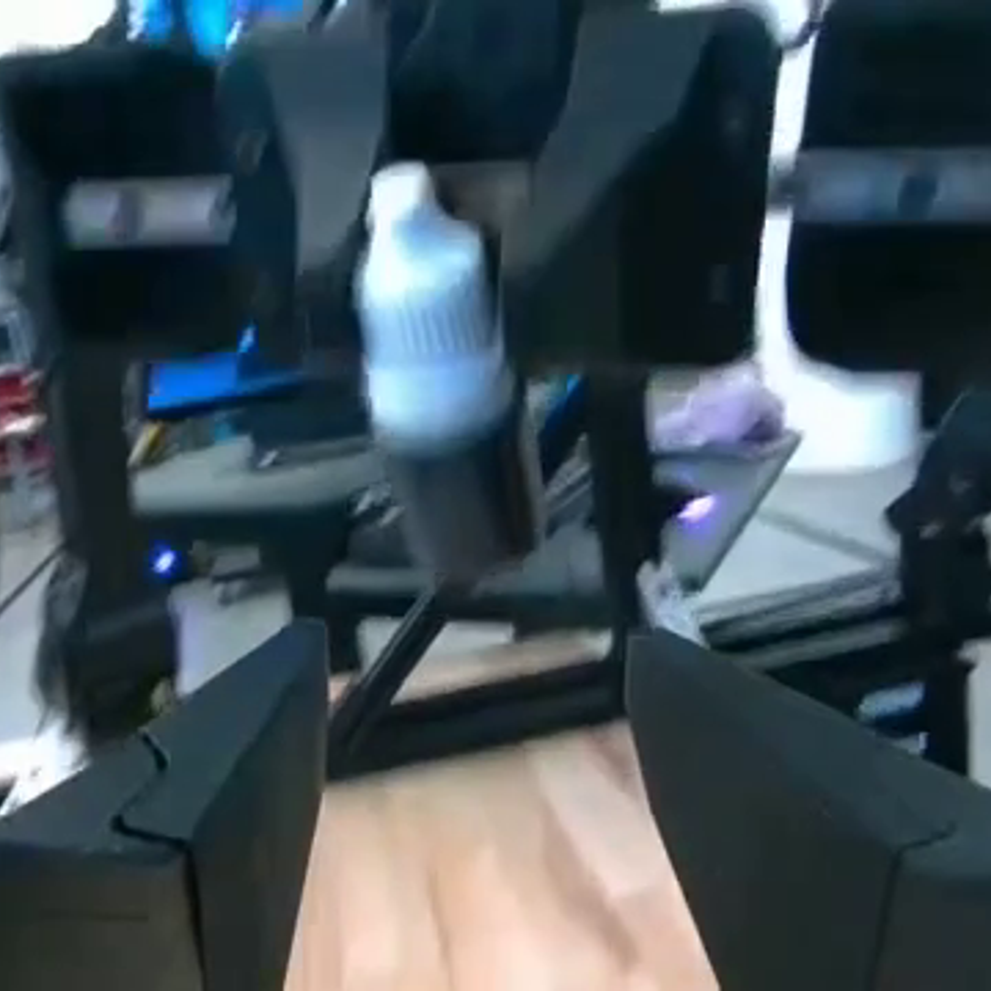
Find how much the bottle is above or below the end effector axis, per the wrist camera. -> 2.7 cm up
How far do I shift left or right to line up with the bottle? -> 0.4 cm left
